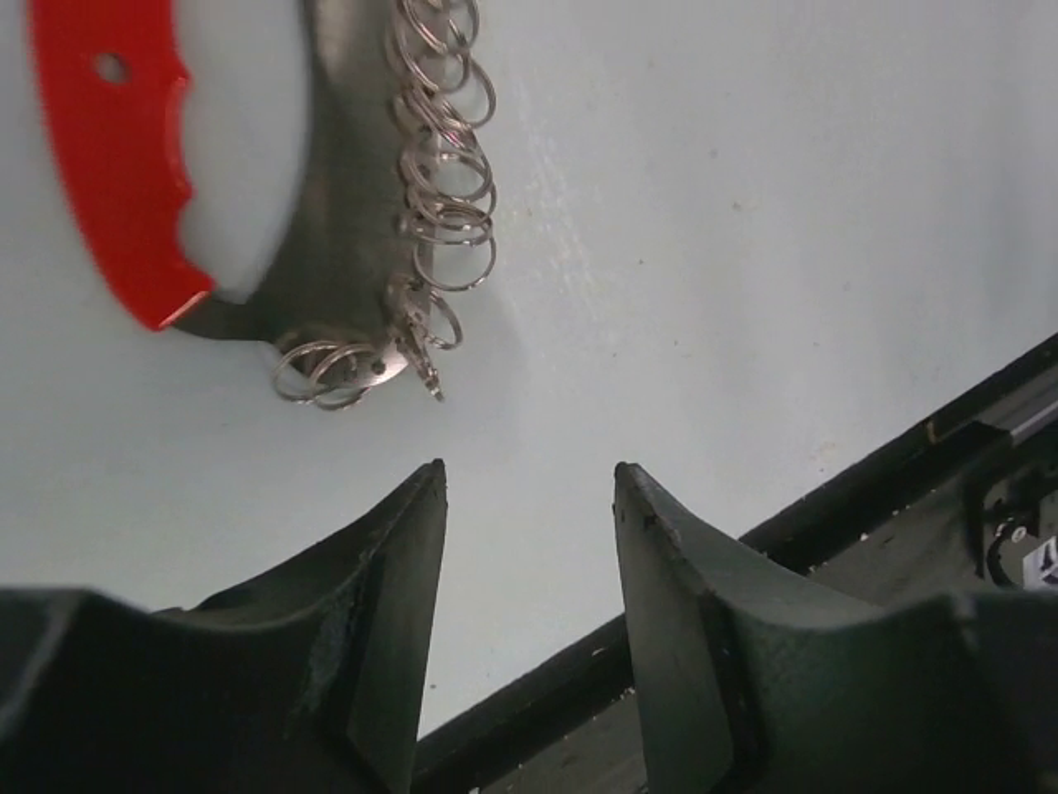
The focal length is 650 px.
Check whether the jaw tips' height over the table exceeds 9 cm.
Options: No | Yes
No

